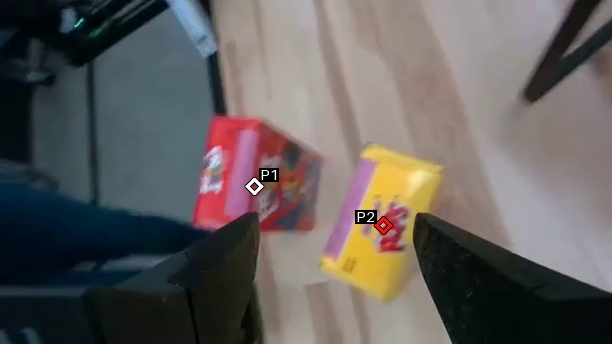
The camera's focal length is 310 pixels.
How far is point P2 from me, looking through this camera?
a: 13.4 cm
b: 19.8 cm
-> a
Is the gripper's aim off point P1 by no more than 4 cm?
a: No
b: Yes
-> a
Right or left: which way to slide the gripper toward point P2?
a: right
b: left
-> a
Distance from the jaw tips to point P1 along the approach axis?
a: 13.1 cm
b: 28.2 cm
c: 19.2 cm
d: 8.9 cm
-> d
